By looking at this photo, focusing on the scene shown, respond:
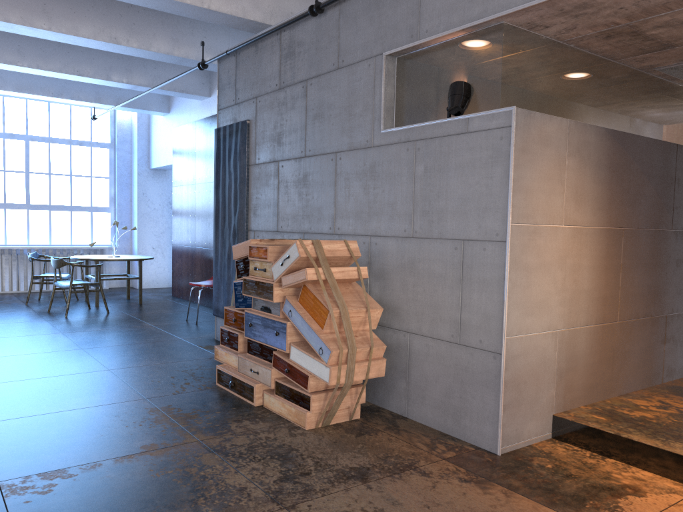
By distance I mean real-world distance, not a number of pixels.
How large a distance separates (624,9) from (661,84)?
1783 millimetres

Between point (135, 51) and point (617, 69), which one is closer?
point (617, 69)

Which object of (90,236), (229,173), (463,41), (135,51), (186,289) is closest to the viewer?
(463,41)

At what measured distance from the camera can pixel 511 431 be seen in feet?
12.3

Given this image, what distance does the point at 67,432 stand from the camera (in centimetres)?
388

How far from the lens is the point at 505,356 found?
12.0 feet

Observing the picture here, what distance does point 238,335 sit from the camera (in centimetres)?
506

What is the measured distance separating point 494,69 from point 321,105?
1.86 metres

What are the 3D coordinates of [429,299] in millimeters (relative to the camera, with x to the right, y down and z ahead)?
(444, 216, 4151)

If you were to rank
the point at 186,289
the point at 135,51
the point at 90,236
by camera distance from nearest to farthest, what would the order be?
1. the point at 135,51
2. the point at 186,289
3. the point at 90,236

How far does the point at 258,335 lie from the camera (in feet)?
15.2

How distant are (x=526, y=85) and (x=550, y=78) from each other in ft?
0.89

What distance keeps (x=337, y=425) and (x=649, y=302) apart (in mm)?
2646

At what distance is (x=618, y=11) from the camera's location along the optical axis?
349cm

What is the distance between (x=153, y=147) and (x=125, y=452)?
9.62m

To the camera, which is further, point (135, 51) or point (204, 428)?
point (135, 51)

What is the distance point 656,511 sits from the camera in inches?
118

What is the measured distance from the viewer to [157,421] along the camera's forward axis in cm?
414

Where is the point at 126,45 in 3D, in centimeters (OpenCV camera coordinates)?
(-285, -264, 699)

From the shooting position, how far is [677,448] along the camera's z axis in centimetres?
343

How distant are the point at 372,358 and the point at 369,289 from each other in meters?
0.76

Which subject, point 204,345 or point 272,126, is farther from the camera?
point 204,345

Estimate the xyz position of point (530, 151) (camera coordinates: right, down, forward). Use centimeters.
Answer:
(102, -73, 366)
